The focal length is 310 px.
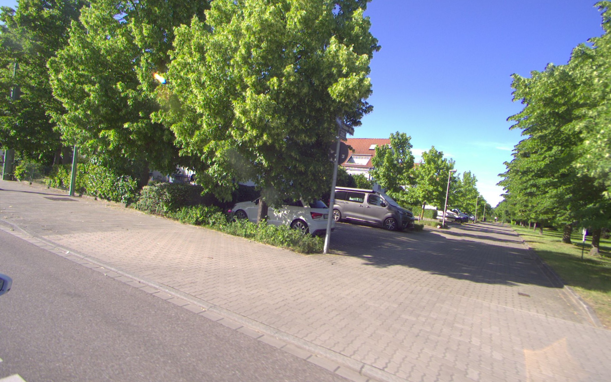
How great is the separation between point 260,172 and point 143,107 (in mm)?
5084

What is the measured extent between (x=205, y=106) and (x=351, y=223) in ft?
41.8

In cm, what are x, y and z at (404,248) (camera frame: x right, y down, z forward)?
(345, 164, 1106)

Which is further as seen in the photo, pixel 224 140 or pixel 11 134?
pixel 11 134

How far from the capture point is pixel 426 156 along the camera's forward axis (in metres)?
27.5

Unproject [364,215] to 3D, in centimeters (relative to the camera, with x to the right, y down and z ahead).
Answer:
(316, 84, 1710)

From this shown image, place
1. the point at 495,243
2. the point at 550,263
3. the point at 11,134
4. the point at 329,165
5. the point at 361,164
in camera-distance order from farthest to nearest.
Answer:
the point at 361,164, the point at 495,243, the point at 11,134, the point at 550,263, the point at 329,165

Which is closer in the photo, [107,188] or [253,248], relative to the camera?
[253,248]

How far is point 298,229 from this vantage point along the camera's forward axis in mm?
8639

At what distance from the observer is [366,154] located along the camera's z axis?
5458cm

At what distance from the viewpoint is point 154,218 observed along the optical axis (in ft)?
34.5

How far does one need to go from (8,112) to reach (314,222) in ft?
55.3

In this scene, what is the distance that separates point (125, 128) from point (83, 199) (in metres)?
5.26

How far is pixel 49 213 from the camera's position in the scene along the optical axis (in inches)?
352

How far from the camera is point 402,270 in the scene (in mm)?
7487

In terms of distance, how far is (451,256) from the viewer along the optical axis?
34.5 feet

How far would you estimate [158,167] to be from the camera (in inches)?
443

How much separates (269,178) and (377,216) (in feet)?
30.9

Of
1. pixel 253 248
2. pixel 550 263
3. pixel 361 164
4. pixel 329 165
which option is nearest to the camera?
pixel 253 248

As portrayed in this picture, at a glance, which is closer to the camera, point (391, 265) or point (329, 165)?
point (391, 265)

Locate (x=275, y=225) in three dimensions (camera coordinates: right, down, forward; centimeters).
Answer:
(-106, 82, 1055)

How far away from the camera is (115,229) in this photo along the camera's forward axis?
7940 millimetres

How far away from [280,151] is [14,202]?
9.48m
